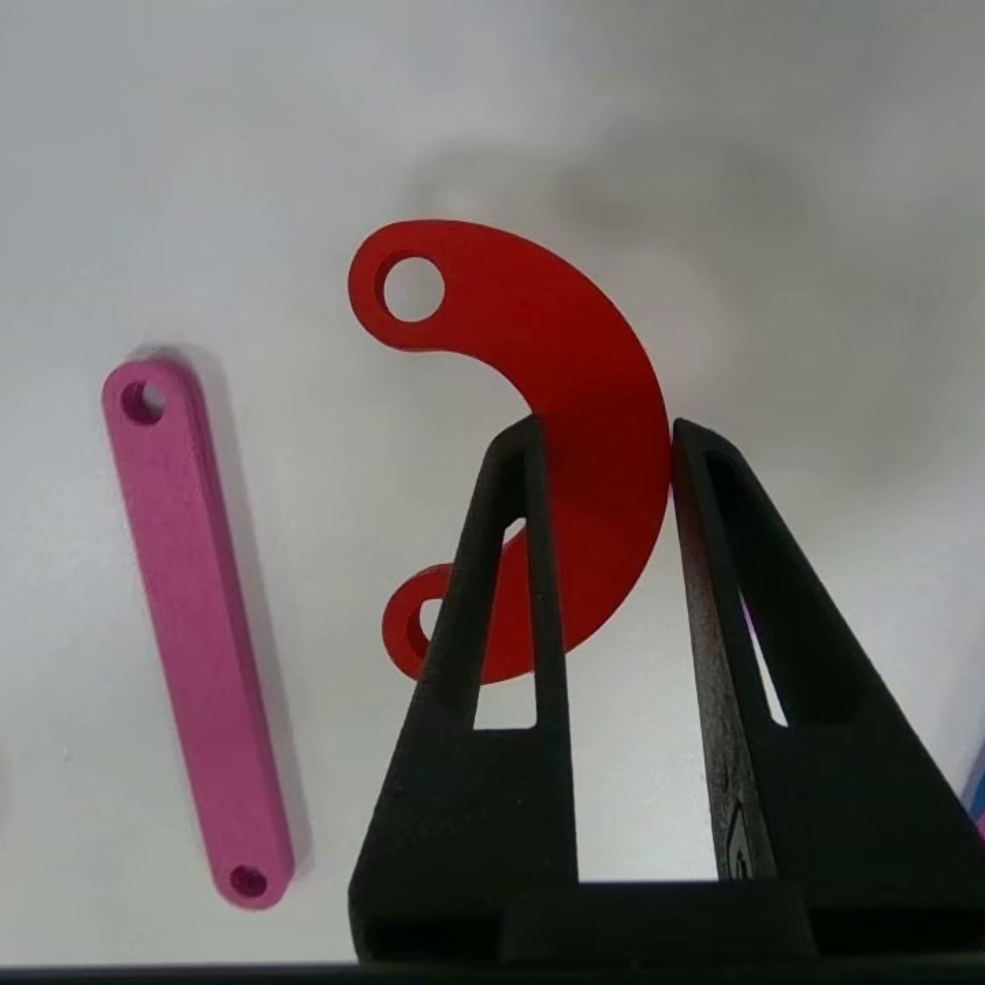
What's the long pink bar at column 152, row 398's width in cm? Number only. 2.0
